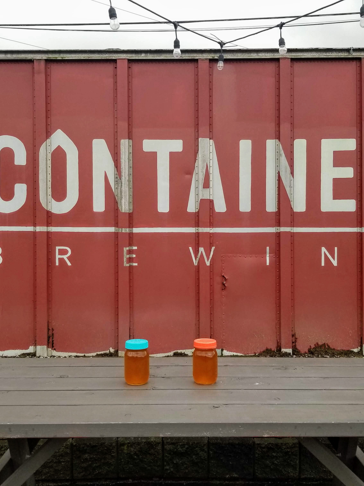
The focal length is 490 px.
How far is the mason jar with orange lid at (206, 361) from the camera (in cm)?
167.0
